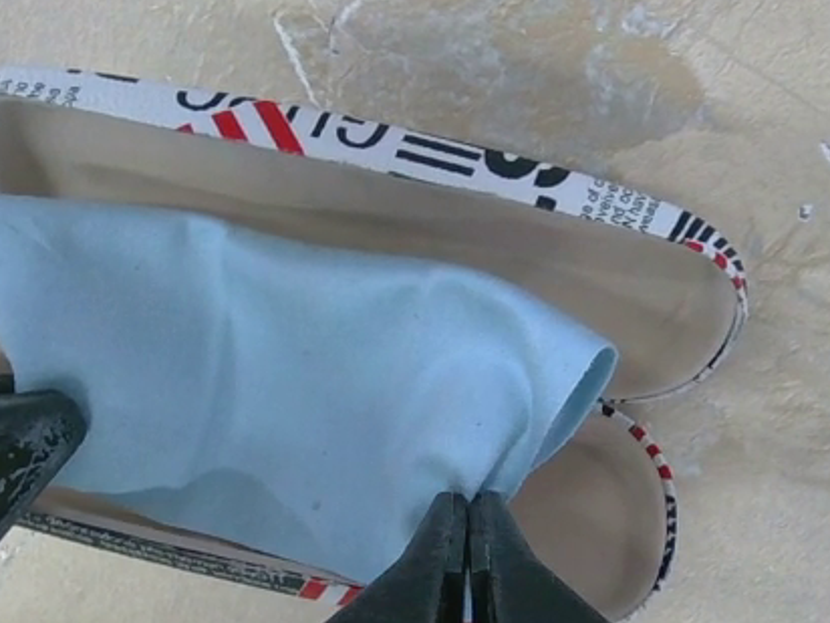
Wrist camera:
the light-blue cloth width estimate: 6cm
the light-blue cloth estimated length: 10cm
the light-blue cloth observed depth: 16cm
